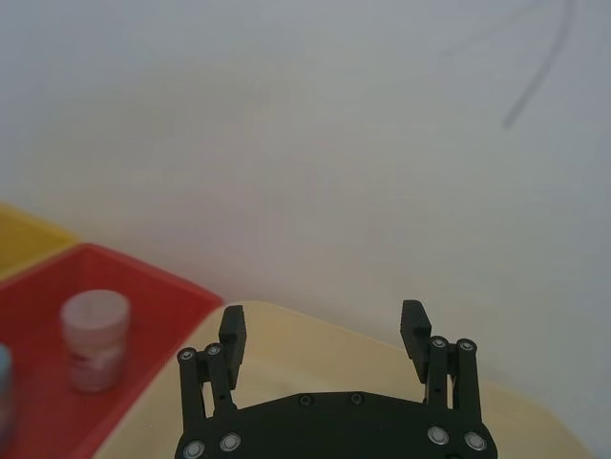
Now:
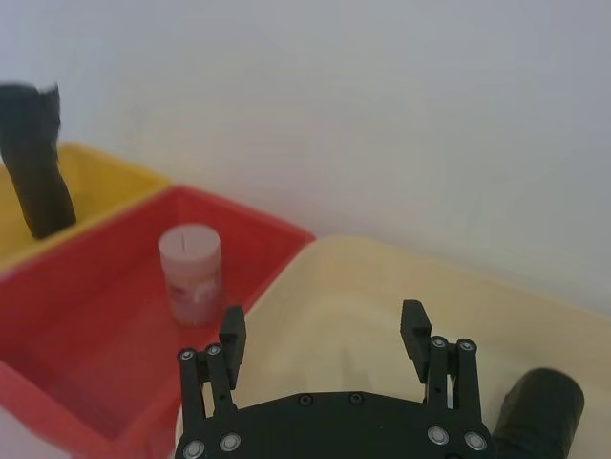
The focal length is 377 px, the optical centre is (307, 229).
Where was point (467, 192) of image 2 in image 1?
[323, 257]
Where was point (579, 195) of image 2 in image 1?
[404, 258]
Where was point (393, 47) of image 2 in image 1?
[253, 140]
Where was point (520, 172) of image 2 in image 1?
[361, 241]
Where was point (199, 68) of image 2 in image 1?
[73, 145]
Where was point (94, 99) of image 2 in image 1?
out of view
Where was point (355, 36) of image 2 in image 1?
[221, 129]
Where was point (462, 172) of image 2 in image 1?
[317, 241]
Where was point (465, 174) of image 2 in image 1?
[320, 243]
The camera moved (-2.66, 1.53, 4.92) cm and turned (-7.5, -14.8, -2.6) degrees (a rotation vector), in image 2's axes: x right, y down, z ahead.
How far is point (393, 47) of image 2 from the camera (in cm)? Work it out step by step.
In image 1: (253, 140)
Lens distortion: small
With the camera's turn undone = (253, 140) rotated by (7.5, 14.8, 2.6) degrees = (356, 86)
Shift in y = 86 - 47 = 39 px
Pixels from centre = 86 - 229 = -143 px
Depth = (focal length × move down - pixels from centre × move ahead) / shift = (377 × 1.53 - (-143) × 4.92) / 39 = (576.81 - (-703.56)) / 39 = 1280.37 / 39 = 32.8 cm
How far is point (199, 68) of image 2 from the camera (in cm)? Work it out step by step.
In image 1: (73, 145)
Lens distortion: small
With the camera's turn undone = (73, 145) rotated by (7.5, 14.8, 2.6) degrees = (190, 96)
Shift in y = 96 - 68 = 28 px
Pixels from centre = 96 - 229 = -133 px
Depth = (focal length × move down - pixels from centre × move ahead) / shift = (377 × 1.53 - (-133) × 4.92) / 28 = (576.81 - (-654.36)) / 28 = 1231.17 / 28 = 44.0 cm
